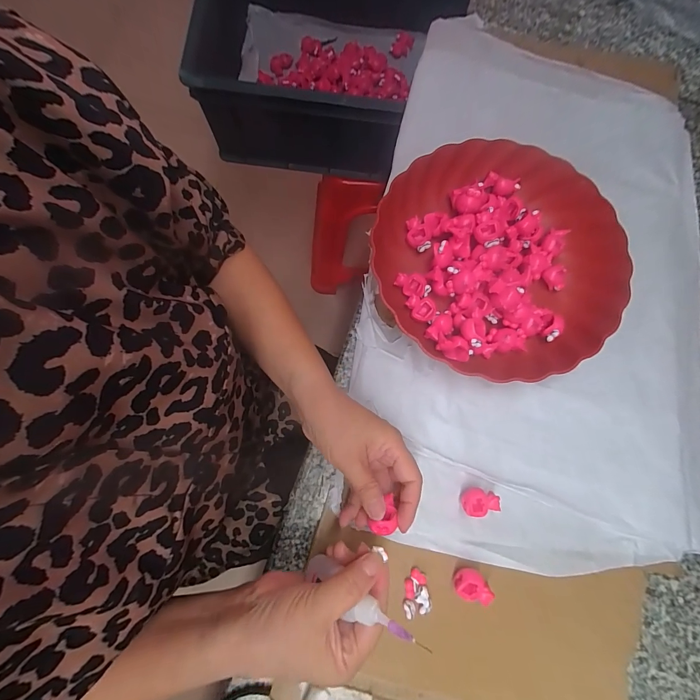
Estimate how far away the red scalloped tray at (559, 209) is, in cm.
34.6
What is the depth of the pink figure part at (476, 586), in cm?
30.3
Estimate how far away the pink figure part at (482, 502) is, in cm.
31.4
